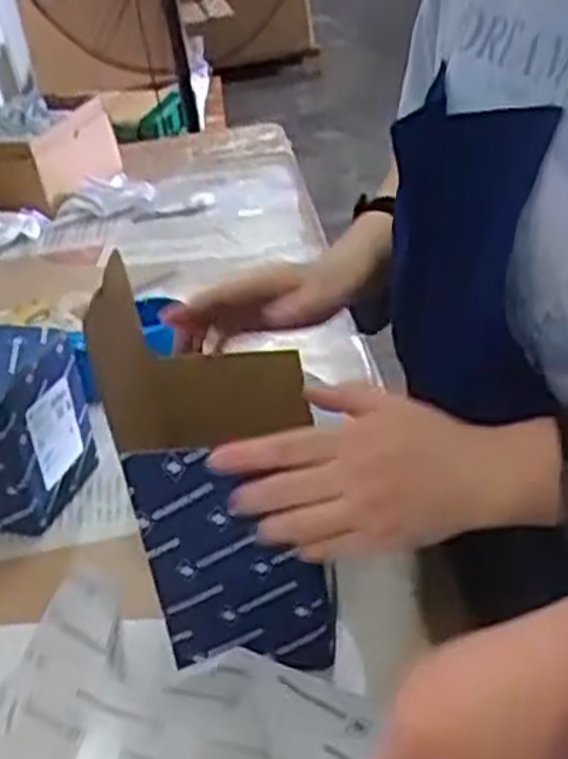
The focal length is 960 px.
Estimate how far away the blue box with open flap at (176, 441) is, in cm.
60.7
